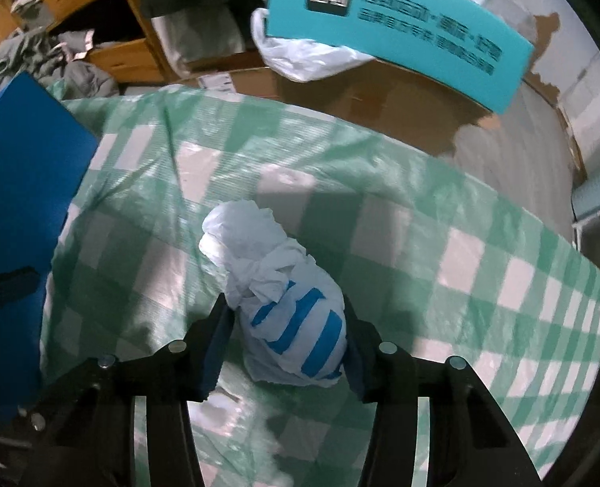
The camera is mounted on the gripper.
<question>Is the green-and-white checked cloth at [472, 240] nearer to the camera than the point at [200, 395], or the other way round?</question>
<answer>the point at [200, 395]</answer>
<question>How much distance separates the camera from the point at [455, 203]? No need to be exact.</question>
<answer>130 millimetres</answer>
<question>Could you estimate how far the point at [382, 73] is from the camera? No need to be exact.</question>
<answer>261 millimetres</answer>
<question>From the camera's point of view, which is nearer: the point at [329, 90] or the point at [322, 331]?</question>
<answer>the point at [322, 331]</answer>
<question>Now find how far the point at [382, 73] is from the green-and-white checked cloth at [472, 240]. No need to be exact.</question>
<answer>260 millimetres</answer>
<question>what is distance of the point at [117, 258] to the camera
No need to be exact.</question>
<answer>123 millimetres</answer>
